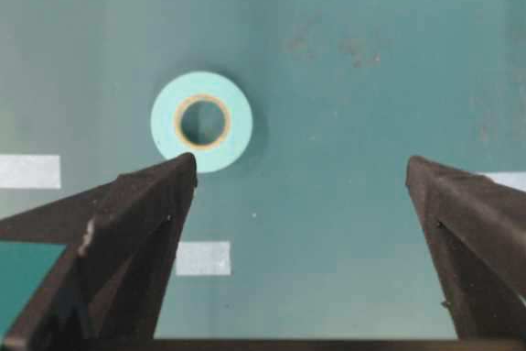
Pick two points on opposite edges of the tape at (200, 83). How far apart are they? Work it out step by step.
Real size ≈ 5.5 cm
Edge pixels: (154, 100), (250, 140)
Size in the image = √((250 - 154)² + (140 - 100)²) = 104 px
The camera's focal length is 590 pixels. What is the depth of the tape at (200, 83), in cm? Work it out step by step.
Distance = focal length · real size / size in the image = 590 · 5.5 / 104 = 31.2 cm
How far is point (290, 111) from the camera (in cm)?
32.9
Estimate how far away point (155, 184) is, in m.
0.126
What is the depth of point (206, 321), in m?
0.326
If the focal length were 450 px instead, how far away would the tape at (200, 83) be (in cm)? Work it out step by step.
Distance = focal length · real size / size in the image = 450 · 5.5 / 104 = 23.8 cm
